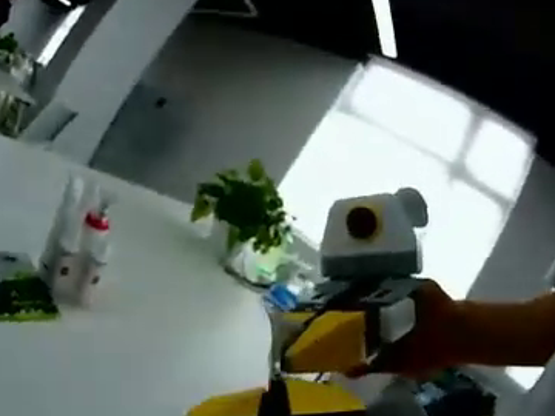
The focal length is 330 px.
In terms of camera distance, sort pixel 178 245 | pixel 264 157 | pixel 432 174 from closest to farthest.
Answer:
pixel 178 245 < pixel 432 174 < pixel 264 157

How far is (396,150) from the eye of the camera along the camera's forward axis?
257.2 cm

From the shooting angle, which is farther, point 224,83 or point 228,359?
point 224,83

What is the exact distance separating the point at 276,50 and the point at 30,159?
9.291 ft

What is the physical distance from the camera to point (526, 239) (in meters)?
2.02

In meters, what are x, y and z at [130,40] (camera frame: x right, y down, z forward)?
(-1.317, -1.539, 2.476)

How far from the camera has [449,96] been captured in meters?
2.49

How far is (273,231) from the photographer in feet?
4.06

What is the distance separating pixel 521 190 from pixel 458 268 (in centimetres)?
86.2

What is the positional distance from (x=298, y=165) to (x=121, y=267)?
2.33 meters

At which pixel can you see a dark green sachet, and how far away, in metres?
[16, 293], 0.324 metres

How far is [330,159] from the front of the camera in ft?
9.05

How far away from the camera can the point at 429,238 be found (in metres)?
2.33

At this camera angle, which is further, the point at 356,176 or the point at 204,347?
the point at 356,176

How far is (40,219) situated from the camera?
1.817 ft

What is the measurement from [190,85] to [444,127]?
2.58m

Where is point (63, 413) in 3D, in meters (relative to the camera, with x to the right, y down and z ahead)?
(-0.217, 0.203, 0.228)

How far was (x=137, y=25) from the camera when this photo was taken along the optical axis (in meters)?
2.43
